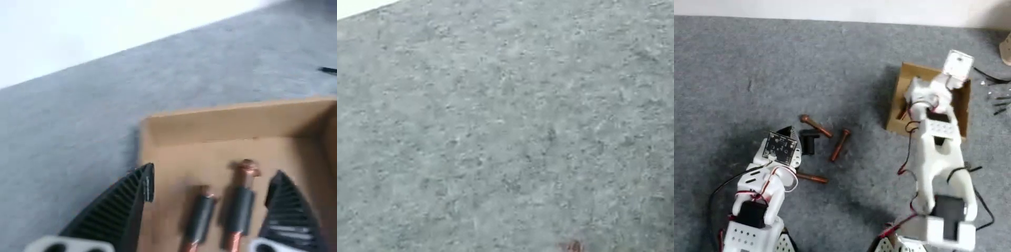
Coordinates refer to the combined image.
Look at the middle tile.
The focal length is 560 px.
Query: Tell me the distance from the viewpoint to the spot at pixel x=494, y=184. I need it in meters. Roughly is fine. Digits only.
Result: 0.27
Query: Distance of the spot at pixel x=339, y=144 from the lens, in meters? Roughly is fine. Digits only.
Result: 0.33
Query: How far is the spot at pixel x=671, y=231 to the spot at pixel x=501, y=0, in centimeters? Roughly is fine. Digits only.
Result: 24
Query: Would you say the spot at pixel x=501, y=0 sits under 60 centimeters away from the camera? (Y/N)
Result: Y
